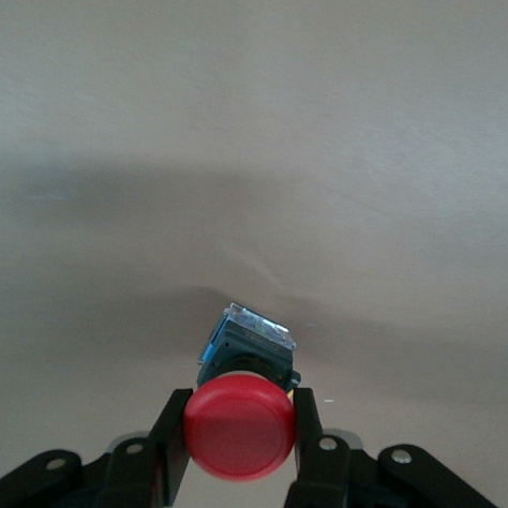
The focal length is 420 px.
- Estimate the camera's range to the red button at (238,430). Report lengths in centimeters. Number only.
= 13.4
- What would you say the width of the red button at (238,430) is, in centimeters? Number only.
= 3.6
